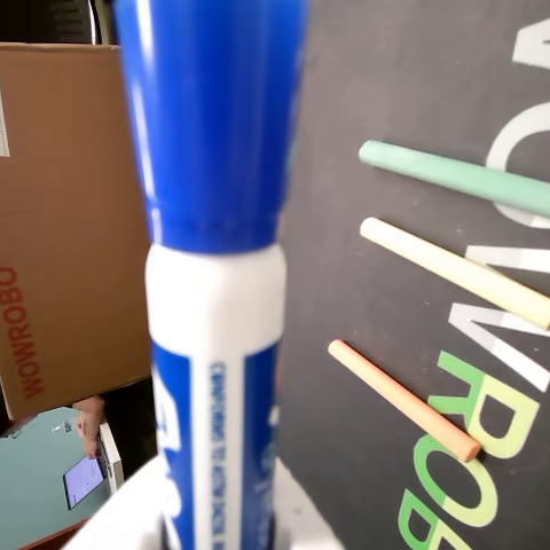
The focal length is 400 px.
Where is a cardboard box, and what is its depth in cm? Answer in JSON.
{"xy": [28, 119], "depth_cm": 37.7}
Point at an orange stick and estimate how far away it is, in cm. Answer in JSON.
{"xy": [427, 418], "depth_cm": 17.2}
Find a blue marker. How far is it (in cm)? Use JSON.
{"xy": [213, 257], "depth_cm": 4.8}
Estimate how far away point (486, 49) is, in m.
0.131
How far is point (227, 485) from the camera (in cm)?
6.1
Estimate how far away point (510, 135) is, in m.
0.130
